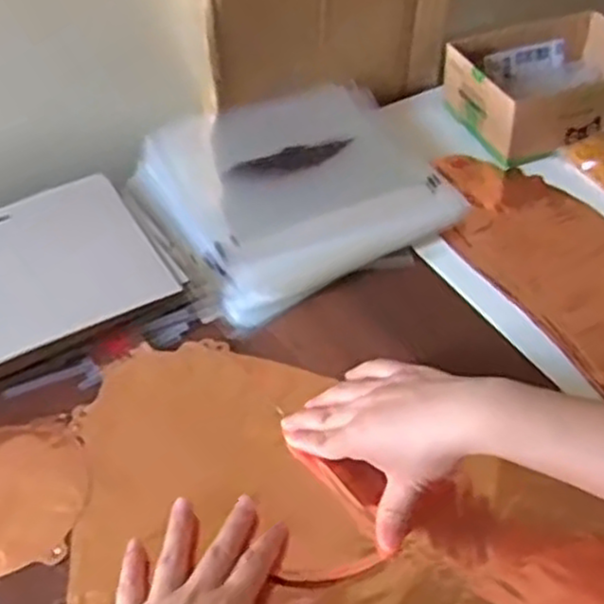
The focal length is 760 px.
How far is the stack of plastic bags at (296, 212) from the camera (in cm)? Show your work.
Edges: (178, 264), (411, 145)
Real span ≈ 23.5 cm
Span in pixels = √((411 − 178)² + (264 − 145)²) = 262 px
Distance = focal length × real span / span in pixels = 760 × 23.5 / 262 = 68.2 cm
